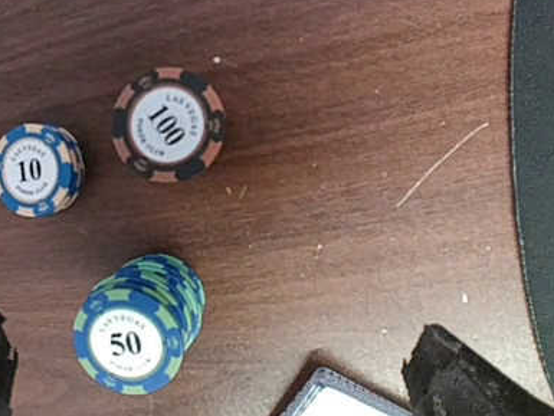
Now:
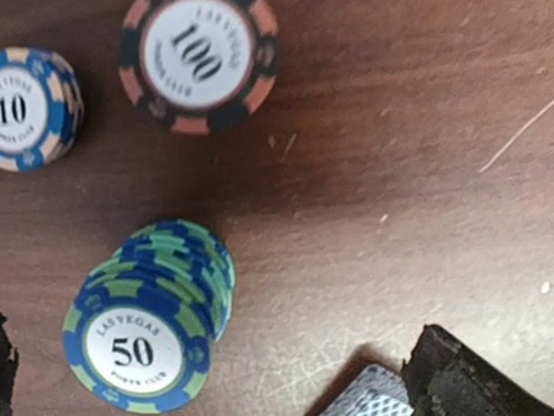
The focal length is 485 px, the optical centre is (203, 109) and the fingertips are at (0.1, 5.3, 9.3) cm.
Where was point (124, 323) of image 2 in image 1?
[119, 321]
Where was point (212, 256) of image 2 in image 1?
[184, 278]
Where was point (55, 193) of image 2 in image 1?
[63, 236]
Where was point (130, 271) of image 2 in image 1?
[123, 283]
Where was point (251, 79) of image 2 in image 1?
[205, 143]
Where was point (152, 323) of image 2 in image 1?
[139, 320]
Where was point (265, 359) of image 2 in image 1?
[233, 365]
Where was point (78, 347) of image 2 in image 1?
[84, 343]
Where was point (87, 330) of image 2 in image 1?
[91, 328]
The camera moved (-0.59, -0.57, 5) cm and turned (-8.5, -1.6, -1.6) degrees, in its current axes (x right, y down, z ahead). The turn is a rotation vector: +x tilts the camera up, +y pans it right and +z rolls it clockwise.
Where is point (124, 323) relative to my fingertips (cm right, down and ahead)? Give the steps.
In image 1: (119, 321)
Lens distortion: large, but it has little effect on this depth
Without the rotation = (119, 321) rotated by (8.5, 1.6, 1.6) degrees = (132, 237)
Shift in y = 237 - 323 = -86 px
Pixels from centre = 237 - 109 = 128 px
Depth = (focal length * move down - pixels from centre * move ahead) / shift = (485 * (-0.57) - 128 * 5) / (-86) = (-276.45 - 640) / (-86) = -916.45 / (-86) = 10.7 cm
Right of the camera ≈ -1.9 cm
Down from the camera ≈ 5.1 cm
Offset = (right, down, depth) - fingertips = (-1.9, 5.1, 10.7) - (0.1, 5.3, 9.3) = (-2.0, -0.2, 1.4) cm
Between the fingers? maybe
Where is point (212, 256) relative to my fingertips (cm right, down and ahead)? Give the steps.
In image 1: (184, 278)
Lens distortion: too large to triangulate
Depth ≈ 14.3 cm
Right of the camera ≈ 0.3 cm
Down from the camera ≈ 4.5 cm
Offset = (right, down, depth) - fingertips = (0.3, 4.5, 14.3) - (0.1, 5.3, 9.3) = (0.2, -0.8, 5.0) cm
Between the fingers? no
